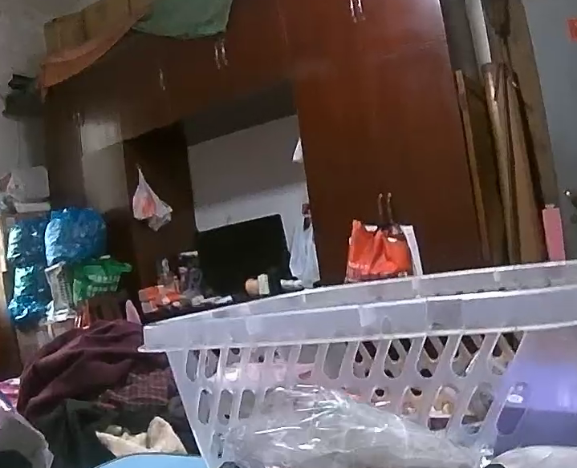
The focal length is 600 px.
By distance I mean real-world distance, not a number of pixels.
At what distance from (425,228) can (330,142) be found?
60.0 cm

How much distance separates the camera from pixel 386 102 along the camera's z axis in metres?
2.577

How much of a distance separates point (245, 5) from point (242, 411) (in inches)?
114.94

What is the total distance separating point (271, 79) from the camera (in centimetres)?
287.0

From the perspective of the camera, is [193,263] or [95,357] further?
[193,263]

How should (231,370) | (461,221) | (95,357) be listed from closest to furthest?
(231,370), (95,357), (461,221)

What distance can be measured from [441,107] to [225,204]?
1.557m

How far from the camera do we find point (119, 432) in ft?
3.763

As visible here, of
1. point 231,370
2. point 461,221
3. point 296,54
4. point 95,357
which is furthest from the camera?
point 296,54

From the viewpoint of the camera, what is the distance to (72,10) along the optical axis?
395.8cm

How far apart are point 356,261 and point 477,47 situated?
1.268m

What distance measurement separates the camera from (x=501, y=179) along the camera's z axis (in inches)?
103.43

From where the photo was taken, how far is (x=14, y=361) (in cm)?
334.1

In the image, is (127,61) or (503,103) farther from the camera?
(127,61)

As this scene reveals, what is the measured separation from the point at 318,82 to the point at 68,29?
1995 millimetres

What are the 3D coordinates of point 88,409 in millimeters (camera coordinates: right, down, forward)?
(-401, 330, 1097)

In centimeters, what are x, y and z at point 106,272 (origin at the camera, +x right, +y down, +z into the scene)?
(-102.5, 18.8, 326.0)

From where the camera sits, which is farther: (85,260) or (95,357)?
(85,260)

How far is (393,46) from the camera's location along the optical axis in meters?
2.550

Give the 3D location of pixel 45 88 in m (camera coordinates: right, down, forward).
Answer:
(-1.644, -1.020, 3.738)

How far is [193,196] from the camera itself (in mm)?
3712

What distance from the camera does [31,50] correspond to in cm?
406.2

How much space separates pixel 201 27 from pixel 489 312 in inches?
121.85
